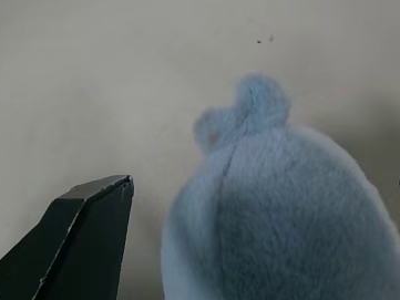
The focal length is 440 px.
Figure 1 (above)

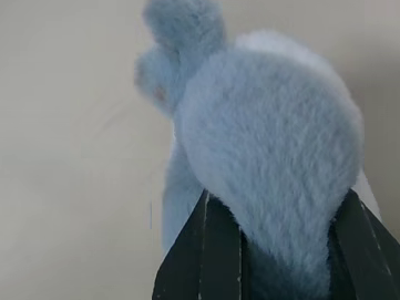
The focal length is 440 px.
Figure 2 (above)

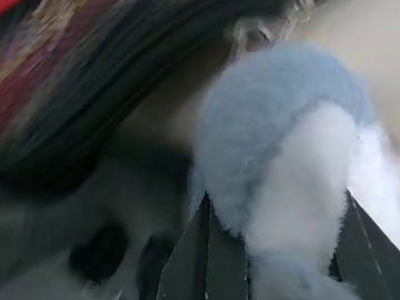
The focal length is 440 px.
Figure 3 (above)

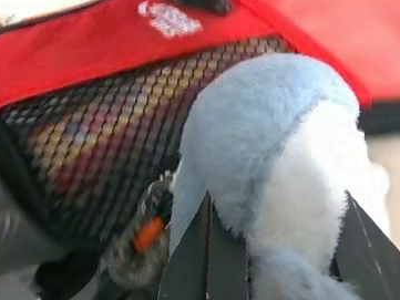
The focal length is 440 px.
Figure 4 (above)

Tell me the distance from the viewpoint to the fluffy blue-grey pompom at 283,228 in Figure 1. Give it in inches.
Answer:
3.7
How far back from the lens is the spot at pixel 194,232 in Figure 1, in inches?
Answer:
4.0
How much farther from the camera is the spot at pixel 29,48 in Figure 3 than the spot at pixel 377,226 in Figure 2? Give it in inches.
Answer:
4.1
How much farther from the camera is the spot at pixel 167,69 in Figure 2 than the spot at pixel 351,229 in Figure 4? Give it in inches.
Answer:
1.0
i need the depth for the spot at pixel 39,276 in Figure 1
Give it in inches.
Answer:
2.5
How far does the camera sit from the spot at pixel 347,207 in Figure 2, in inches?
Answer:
2.9
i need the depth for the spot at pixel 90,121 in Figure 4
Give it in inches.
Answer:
6.7
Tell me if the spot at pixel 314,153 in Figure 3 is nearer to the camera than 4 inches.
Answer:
yes
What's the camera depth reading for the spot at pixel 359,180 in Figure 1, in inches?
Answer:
4.1
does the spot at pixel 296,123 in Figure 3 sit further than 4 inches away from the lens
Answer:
no
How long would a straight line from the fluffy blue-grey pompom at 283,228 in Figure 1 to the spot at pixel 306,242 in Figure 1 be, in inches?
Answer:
0.2
